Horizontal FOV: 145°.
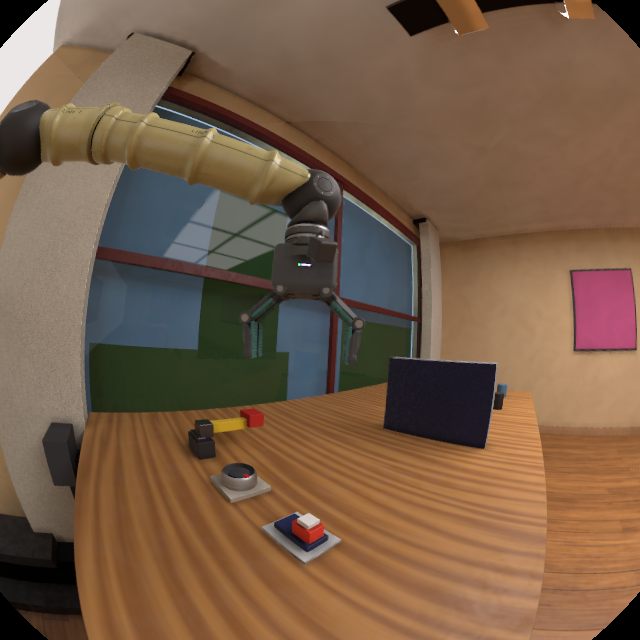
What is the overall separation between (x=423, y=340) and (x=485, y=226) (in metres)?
1.788

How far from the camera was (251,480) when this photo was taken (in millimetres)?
477

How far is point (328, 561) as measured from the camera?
0.919ft

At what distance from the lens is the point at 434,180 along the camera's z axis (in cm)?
201.9

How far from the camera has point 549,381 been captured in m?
2.226

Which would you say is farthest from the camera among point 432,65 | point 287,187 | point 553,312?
point 553,312

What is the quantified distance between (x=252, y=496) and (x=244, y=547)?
0.168 metres

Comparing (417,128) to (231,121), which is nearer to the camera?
(231,121)

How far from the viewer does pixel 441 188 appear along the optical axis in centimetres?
212.6

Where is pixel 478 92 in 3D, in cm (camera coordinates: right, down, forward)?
(100.4, -144.1, 90.4)

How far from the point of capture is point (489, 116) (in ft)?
3.504

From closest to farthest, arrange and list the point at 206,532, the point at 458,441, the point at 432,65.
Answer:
the point at 206,532
the point at 458,441
the point at 432,65

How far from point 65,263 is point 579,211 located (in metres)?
4.190

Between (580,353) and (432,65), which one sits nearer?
(432,65)

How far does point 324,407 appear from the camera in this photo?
51.94 inches

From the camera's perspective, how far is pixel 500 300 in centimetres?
283.6

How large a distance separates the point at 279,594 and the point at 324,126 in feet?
7.400

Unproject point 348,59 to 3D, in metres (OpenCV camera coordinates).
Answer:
(0.163, -1.489, 0.889)

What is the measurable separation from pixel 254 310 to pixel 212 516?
0.427 m

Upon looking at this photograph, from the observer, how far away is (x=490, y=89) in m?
0.840

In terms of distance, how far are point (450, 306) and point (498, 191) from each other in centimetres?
184.3

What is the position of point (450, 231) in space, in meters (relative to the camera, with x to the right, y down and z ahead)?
(1.816, -1.231, 3.054)
